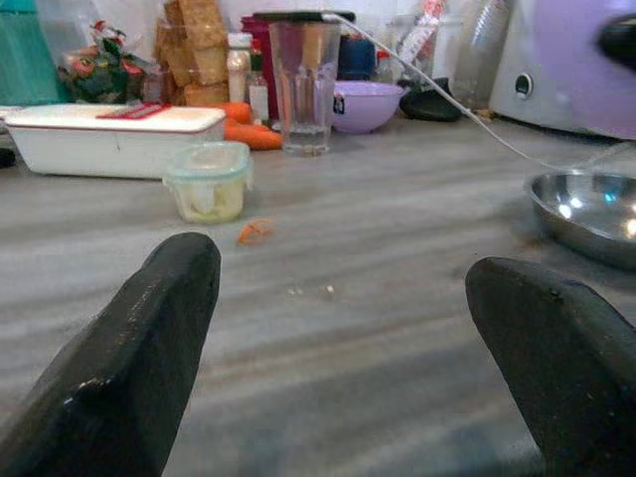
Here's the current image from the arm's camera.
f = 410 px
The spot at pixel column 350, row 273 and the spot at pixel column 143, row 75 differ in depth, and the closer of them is the spot at pixel column 350, row 273.
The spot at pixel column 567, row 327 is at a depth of 6.9 cm.
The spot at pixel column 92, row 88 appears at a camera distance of 55.2 cm.
